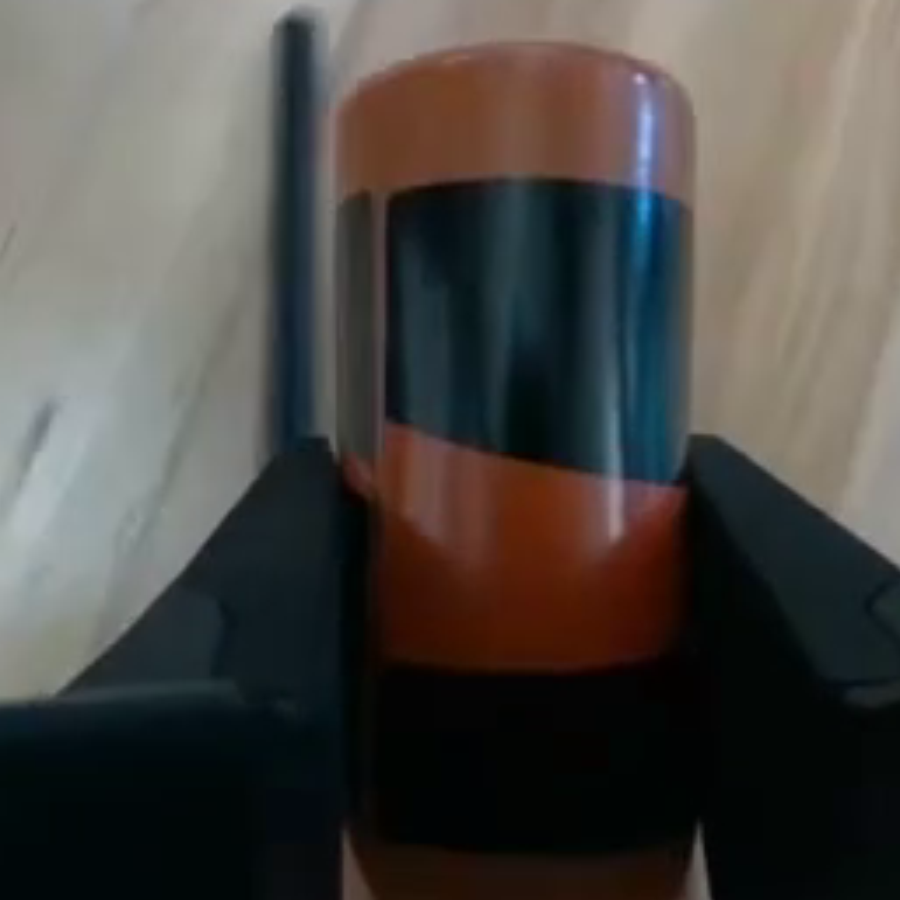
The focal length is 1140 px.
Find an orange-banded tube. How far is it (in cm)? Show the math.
Position in the image: (513, 141)
Edge pixels: (514, 47), (514, 852)
Span in pixels = 852 − 47 = 805 px
Real span ≈ 6.2 cm
Distance = focal length × real span ÷ span in pixels = 1140 × 6.2 ÷ 805 = 8.8 cm
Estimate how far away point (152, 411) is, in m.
0.14
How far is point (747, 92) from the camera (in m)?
0.15
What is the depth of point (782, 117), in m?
0.15
